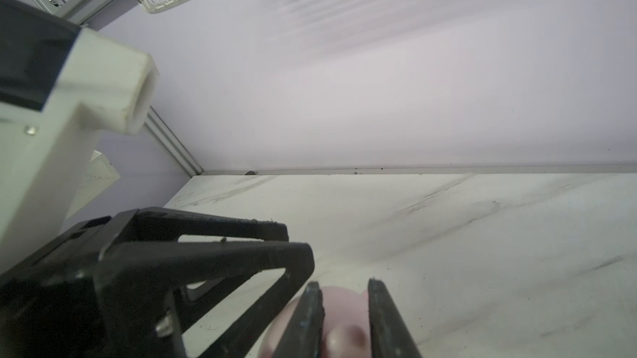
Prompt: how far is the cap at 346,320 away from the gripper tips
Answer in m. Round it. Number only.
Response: 0.01

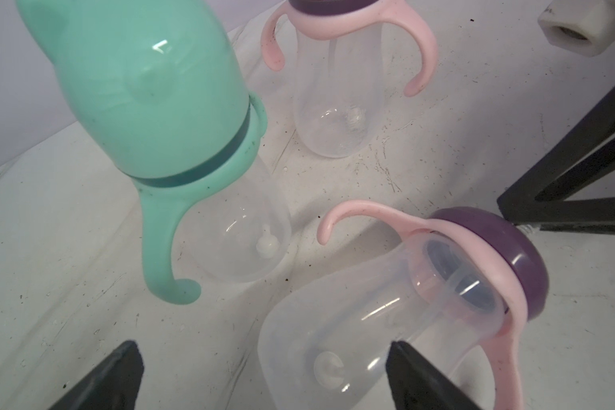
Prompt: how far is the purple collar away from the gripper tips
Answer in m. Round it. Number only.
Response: 0.12

